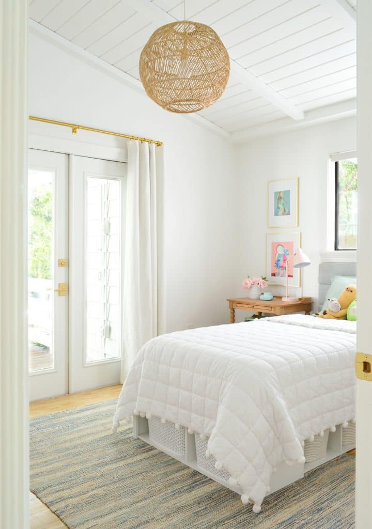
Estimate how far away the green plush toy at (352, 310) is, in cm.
362.5
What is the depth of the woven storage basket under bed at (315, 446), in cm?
260.5
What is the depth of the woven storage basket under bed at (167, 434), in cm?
277.1
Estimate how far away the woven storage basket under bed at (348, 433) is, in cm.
280.1
